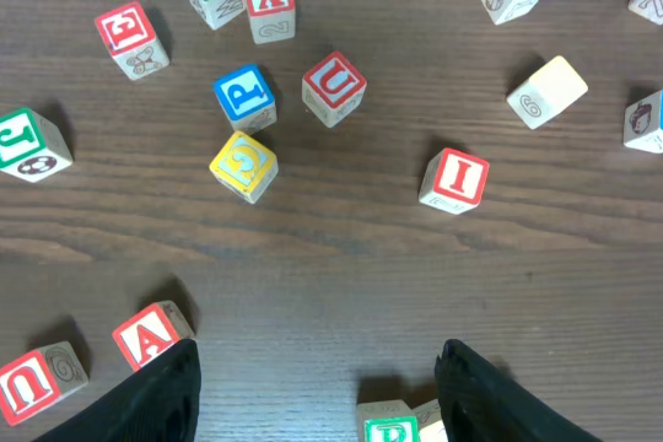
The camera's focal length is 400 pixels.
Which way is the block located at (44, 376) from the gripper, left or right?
left
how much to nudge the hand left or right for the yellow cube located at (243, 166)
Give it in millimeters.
43 mm left
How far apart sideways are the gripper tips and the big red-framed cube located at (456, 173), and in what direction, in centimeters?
8.6 cm right
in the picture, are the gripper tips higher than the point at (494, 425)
yes
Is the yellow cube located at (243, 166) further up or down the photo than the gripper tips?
up
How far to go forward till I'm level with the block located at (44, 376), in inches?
3.4 in
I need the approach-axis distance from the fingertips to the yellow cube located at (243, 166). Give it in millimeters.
158 mm
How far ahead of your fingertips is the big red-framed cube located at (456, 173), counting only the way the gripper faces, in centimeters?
16.2 cm
